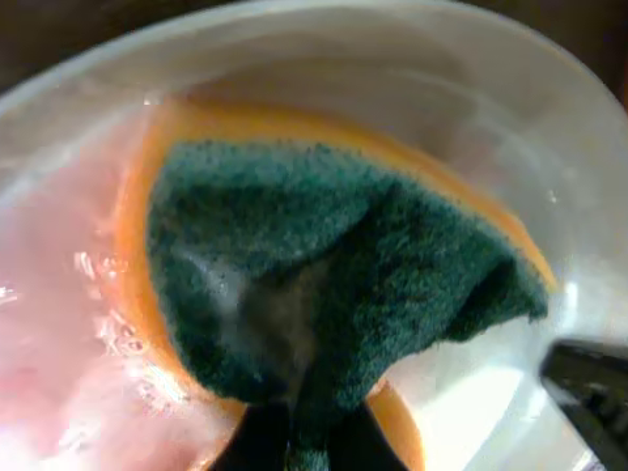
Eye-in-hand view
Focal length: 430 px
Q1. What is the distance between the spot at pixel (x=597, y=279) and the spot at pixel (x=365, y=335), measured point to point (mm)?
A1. ~104 millimeters

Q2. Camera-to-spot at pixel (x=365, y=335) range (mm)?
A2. ~83 millimeters

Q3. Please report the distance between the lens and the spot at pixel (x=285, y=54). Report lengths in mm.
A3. ~78 millimeters

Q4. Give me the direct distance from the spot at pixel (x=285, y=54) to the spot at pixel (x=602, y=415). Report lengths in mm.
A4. ~133 millimeters

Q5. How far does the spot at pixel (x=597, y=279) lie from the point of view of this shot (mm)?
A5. ~142 millimeters

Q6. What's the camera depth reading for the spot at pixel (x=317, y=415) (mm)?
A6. ~72 millimeters

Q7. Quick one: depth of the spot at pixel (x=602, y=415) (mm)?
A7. ~124 millimeters

